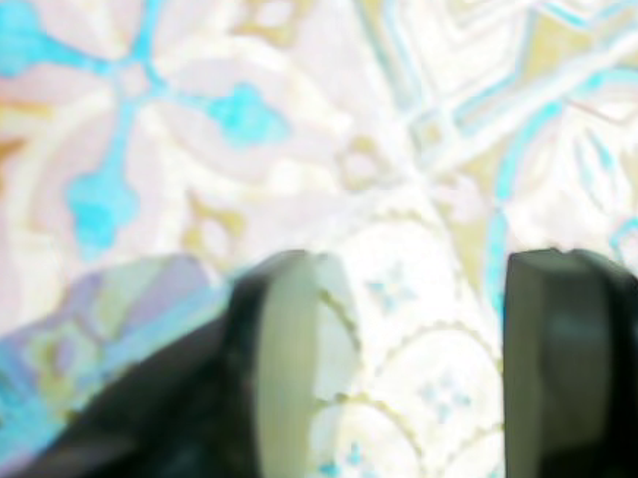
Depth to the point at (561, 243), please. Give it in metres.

0.188

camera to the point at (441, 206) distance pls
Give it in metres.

0.177

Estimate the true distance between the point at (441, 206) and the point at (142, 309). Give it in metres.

0.067

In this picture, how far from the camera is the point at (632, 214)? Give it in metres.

0.196

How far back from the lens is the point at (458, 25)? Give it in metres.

0.179

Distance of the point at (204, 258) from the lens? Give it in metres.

0.160

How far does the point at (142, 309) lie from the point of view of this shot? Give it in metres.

0.156

